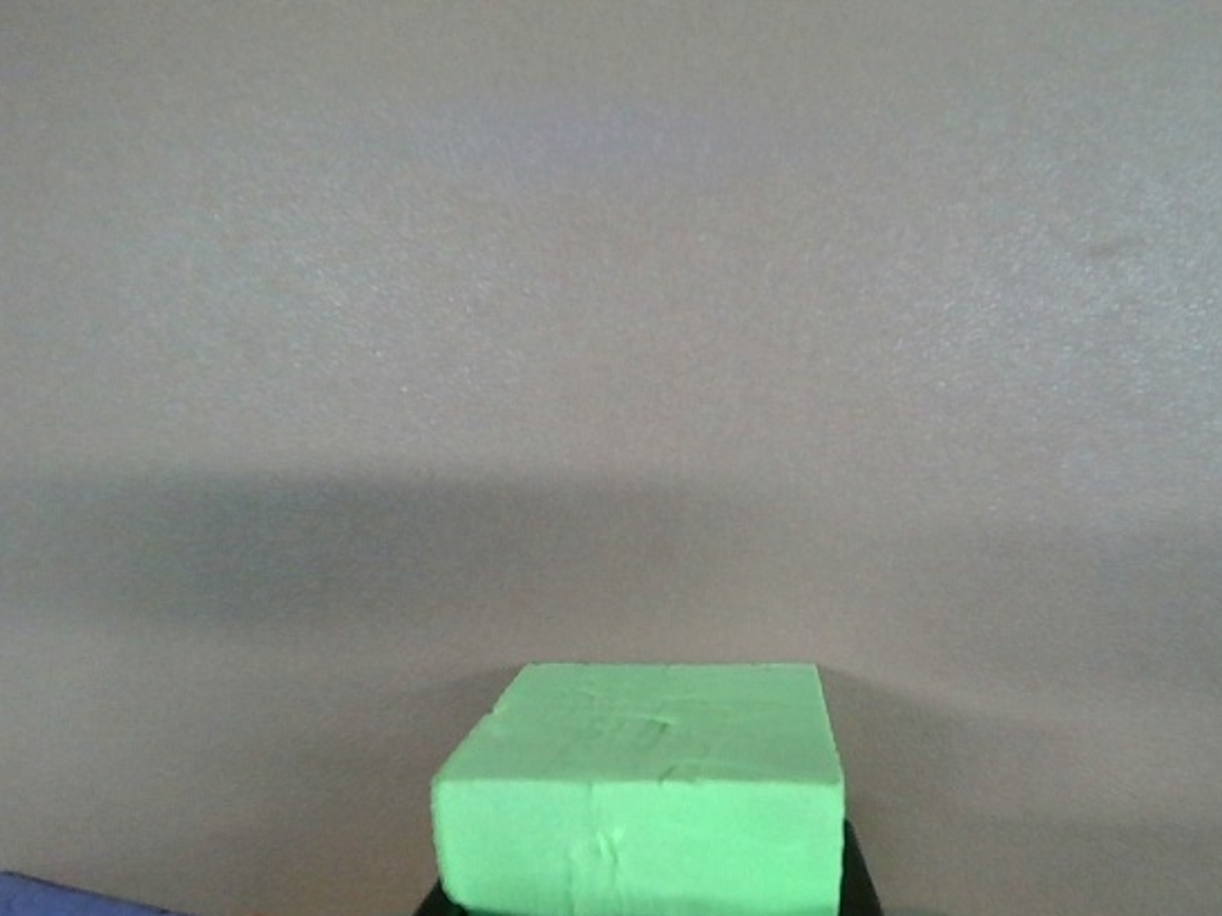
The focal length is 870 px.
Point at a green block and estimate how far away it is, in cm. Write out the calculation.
Location: (637, 821)
Opposite edges: (441, 867), (838, 867)
Span in pixels = 838 - 441 = 397 px
Physical span ≈ 5.4 cm
Depth = focal length * physical span / span in pixels = 870 * 5.4 / 397 = 11.8 cm
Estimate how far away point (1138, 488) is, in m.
0.166
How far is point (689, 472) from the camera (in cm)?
17.1
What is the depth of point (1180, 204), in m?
0.158
